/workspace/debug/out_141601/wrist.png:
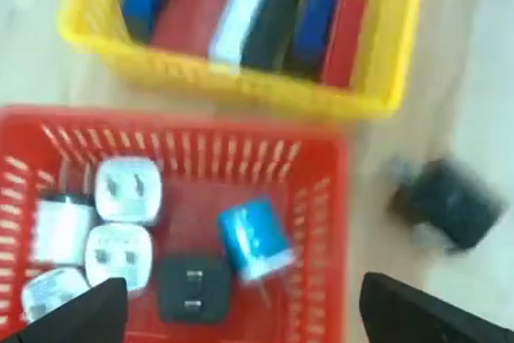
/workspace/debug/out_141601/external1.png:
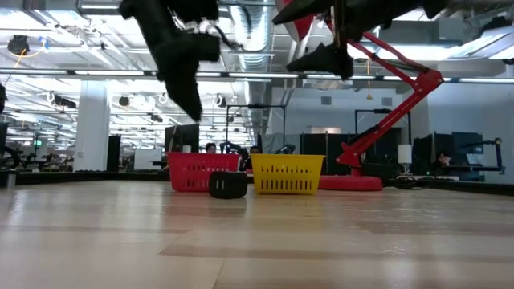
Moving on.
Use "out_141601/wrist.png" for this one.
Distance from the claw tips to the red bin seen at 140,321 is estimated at thirteen centimetres.
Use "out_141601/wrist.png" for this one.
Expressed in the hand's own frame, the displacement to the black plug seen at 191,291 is two centimetres left, four centimetres down and seven centimetres forward.
